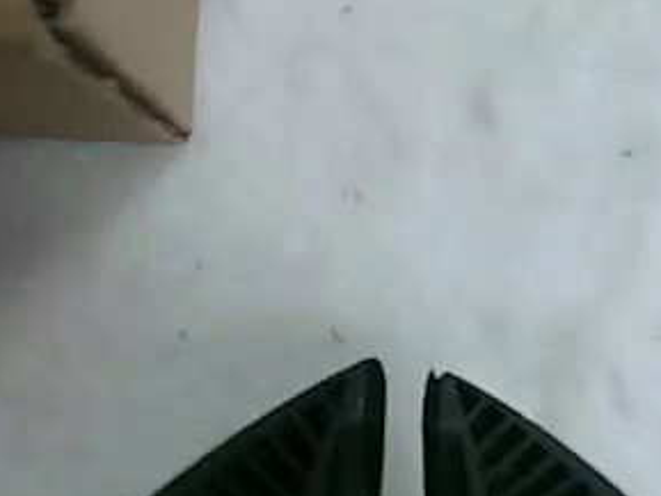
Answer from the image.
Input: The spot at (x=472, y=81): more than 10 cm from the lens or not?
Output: yes
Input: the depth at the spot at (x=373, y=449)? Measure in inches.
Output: 5.3 in
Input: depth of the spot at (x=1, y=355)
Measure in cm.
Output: 19.0 cm
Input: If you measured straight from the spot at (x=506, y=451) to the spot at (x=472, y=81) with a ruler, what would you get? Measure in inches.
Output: 3.6 in
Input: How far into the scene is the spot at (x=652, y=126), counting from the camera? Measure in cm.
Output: 19.1 cm
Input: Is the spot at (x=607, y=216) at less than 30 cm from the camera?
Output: yes
